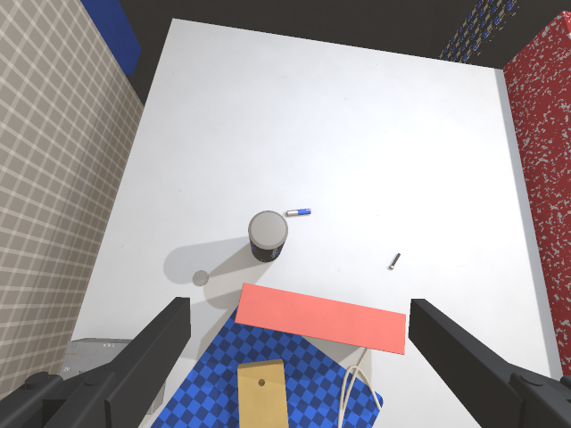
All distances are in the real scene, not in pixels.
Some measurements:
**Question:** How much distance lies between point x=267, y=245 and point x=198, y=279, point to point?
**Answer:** 17.6 centimetres.

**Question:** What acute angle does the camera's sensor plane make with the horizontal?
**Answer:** 18°.

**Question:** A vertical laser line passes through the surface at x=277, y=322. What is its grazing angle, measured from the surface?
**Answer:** 90°.

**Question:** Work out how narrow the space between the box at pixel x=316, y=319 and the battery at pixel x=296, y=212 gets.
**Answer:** 13.6 centimetres.

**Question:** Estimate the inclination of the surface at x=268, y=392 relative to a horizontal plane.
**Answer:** 0°.

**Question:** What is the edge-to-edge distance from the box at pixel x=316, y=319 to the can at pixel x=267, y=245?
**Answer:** 4.5 centimetres.

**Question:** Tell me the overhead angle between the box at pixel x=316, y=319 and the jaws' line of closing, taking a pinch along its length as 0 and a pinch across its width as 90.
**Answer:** 10°.

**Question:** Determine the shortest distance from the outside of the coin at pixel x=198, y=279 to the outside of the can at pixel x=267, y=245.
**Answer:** 8.2 centimetres.

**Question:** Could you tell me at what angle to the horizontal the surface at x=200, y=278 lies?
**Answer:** 0°.

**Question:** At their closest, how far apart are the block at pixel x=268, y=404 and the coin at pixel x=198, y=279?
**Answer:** 13.5 centimetres.

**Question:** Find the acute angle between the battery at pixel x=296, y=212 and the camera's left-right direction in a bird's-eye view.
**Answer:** 7°.

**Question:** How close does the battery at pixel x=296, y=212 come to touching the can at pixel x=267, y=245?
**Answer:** 4.3 centimetres.

